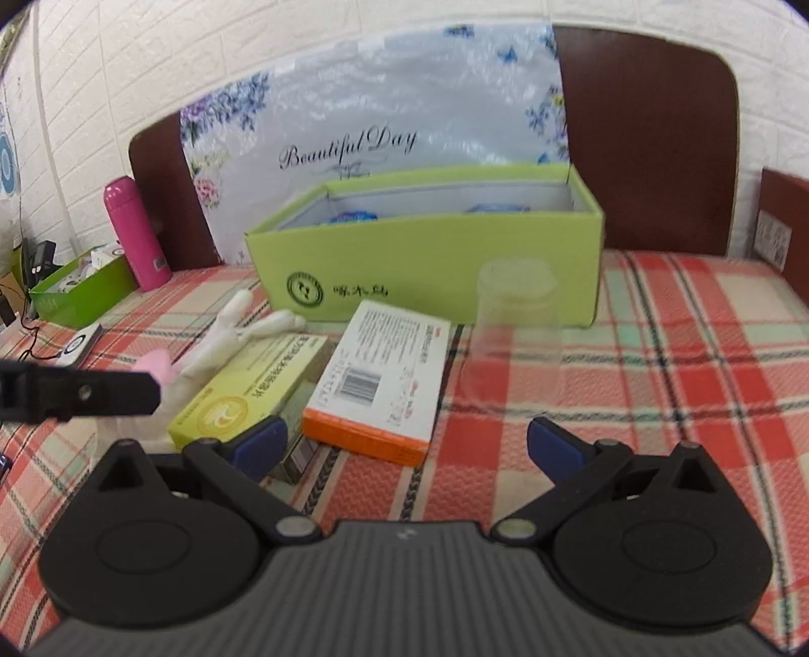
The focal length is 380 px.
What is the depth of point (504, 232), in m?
0.23
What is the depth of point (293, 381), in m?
0.23
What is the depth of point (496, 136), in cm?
34.0
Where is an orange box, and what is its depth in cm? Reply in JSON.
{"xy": [379, 383], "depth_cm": 21.1}
